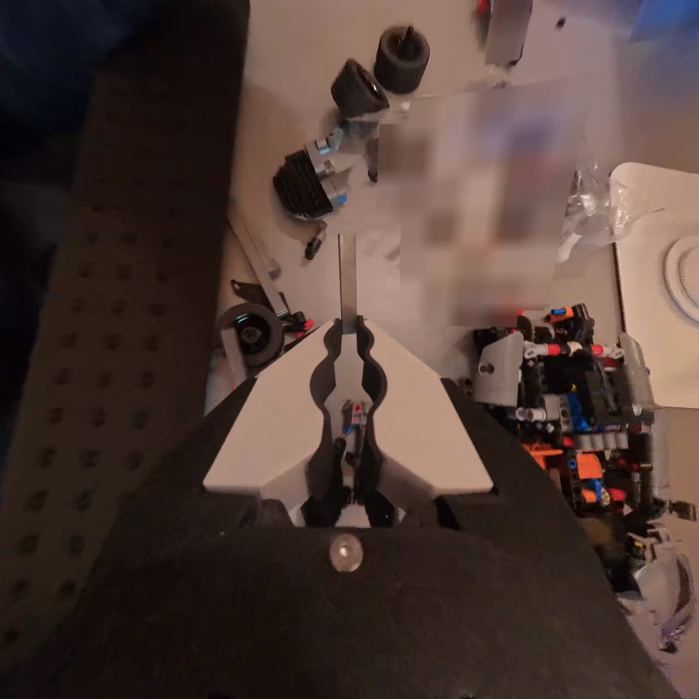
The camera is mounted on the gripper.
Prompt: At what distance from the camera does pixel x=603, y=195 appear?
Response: 22.5 centimetres.

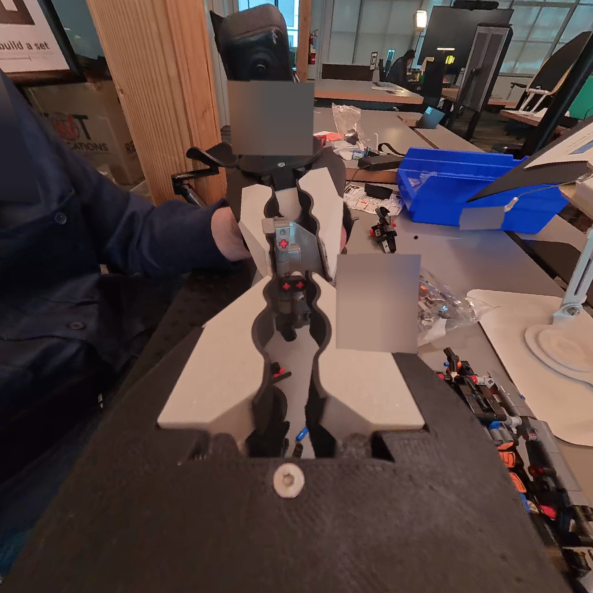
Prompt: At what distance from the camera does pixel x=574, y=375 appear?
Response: 30.4 centimetres.

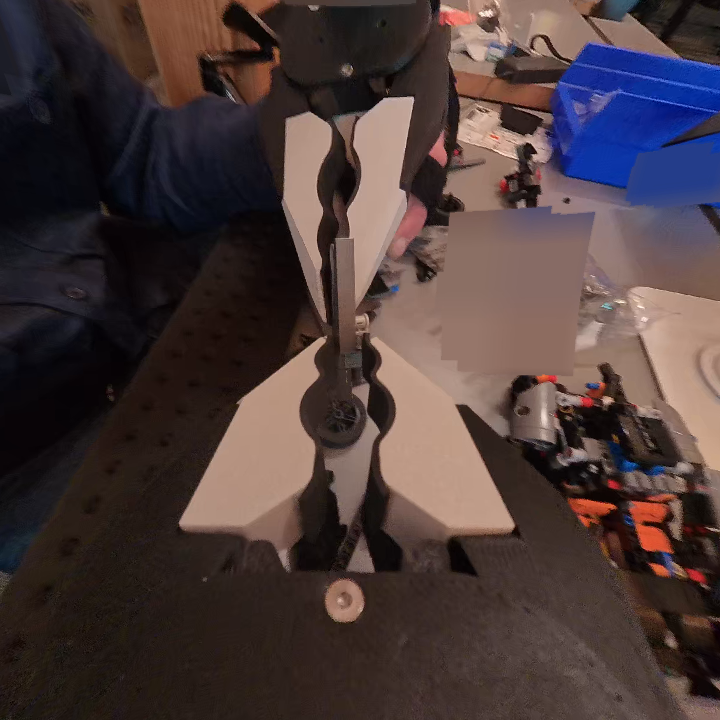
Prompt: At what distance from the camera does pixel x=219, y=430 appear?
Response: 8.3 centimetres.

